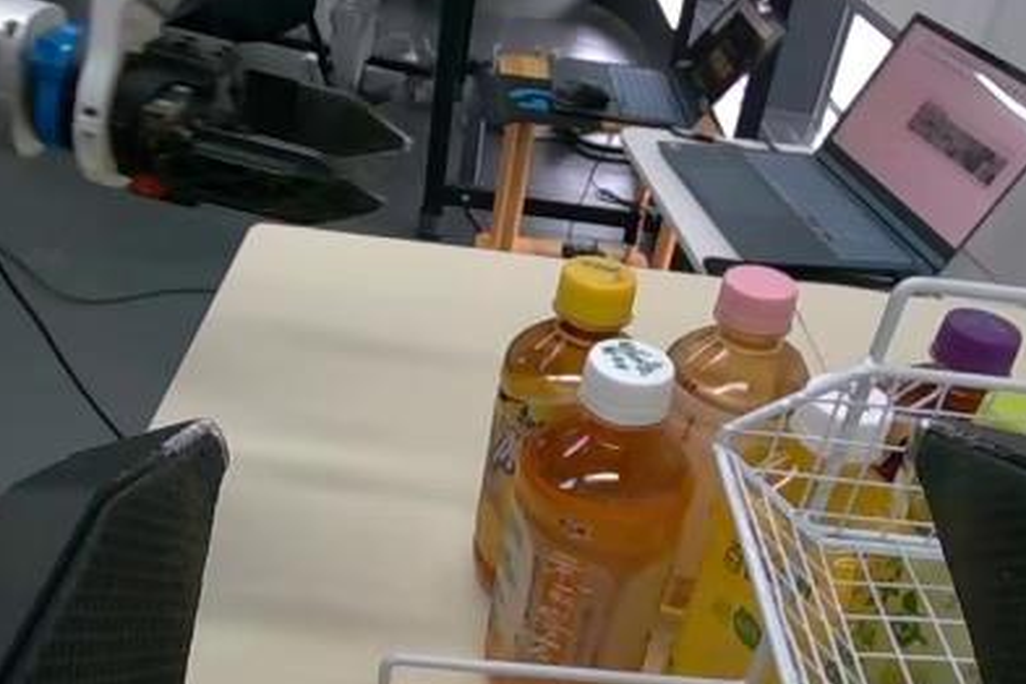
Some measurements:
**Question:** If a marble started at the laptop and rolled straight toward the left edge of the photo, would it cross the photo's centre line?
**Answer:** yes

**Question:** To bring the camera into contact with one of the laptop or the white cap @ [630, 372], which needs more travel?
**Answer:** the laptop

**Question:** Would the camera flash's light be stronger by the time it reached the white cap @ [630, 372] than at the laptop?
**Answer:** yes

**Question:** If the wrist camera rolled 180 degrees about its lens axis, on which side of the yellow bottle @ [740, 364] would the laptop appear, left or right?
**Answer:** left

**Question:** Which half of the photo, right or left, would you crop off to keep the yellow bottle @ [740, 364]?
**Answer:** left

